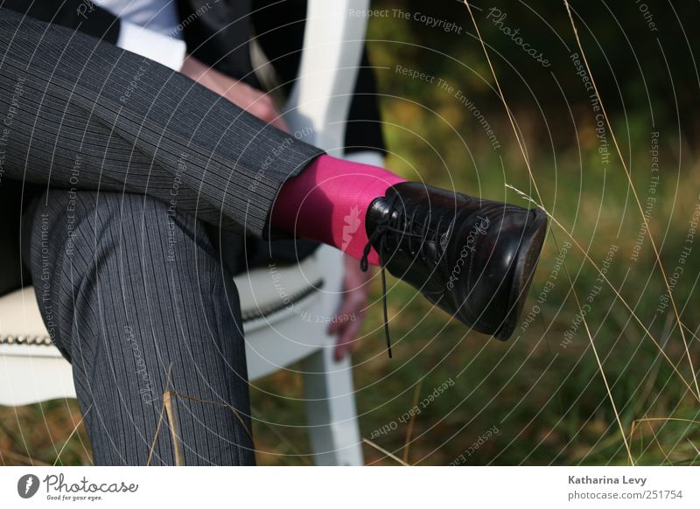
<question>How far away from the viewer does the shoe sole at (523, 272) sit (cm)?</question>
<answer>94 centimeters</answer>
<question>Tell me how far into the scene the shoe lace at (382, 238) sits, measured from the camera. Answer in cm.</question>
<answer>101 centimeters</answer>
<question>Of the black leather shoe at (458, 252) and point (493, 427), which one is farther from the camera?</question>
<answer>Point (493, 427)</answer>
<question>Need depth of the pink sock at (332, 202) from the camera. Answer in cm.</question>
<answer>101 centimeters</answer>
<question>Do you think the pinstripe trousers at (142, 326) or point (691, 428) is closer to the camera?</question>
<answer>The pinstripe trousers at (142, 326)</answer>
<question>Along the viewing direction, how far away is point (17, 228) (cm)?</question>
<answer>105 centimeters</answer>
